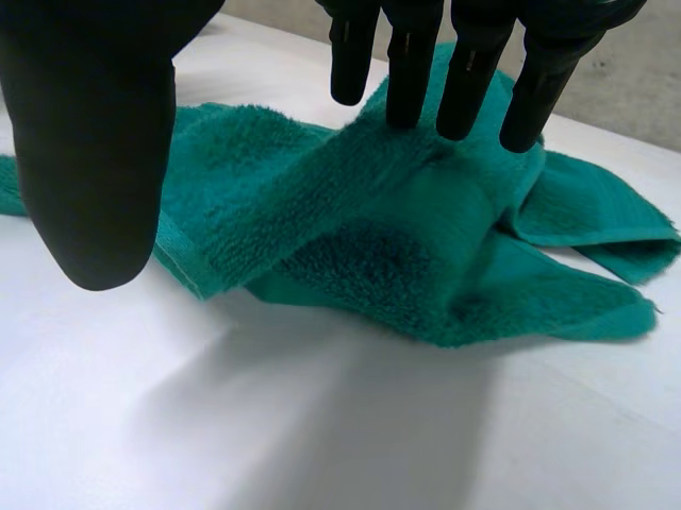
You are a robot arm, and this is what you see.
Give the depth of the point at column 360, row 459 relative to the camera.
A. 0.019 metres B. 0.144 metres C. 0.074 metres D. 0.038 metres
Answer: B
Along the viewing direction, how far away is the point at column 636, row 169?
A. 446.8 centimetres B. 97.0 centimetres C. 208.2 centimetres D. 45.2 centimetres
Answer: D
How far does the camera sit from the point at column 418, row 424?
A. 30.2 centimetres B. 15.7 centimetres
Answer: B
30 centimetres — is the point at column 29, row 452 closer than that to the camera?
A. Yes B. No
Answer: A
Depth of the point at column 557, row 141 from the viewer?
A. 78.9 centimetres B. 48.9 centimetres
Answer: B
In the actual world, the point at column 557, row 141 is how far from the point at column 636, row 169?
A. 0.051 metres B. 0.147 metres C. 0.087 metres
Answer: C
